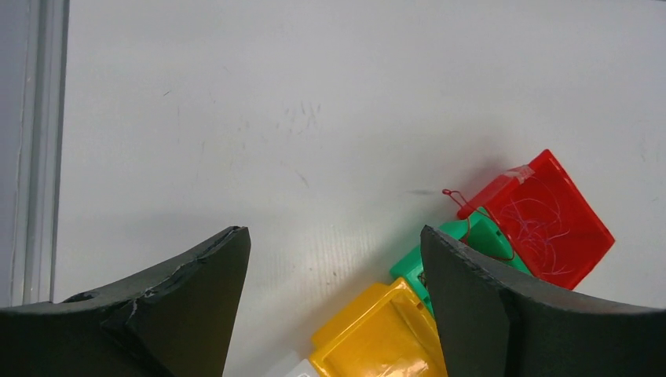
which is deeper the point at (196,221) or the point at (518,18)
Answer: point at (518,18)
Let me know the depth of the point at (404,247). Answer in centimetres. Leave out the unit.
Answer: 42.9
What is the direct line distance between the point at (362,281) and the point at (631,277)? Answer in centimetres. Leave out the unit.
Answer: 41.4
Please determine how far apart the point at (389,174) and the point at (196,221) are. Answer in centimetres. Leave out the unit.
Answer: 23.8
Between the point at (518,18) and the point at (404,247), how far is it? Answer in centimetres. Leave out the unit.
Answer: 40.3
